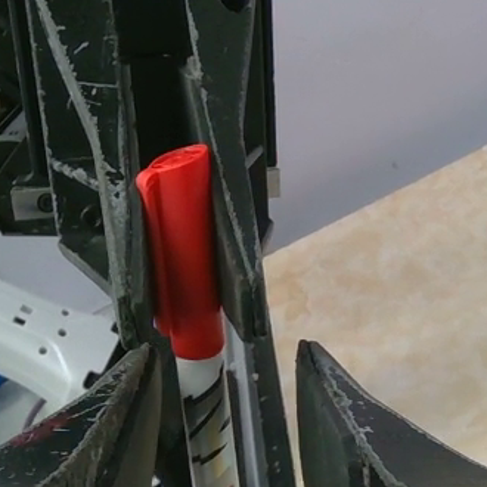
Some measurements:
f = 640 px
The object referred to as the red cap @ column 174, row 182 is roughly 40 millimeters long.
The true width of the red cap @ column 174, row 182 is 12 millimeters.
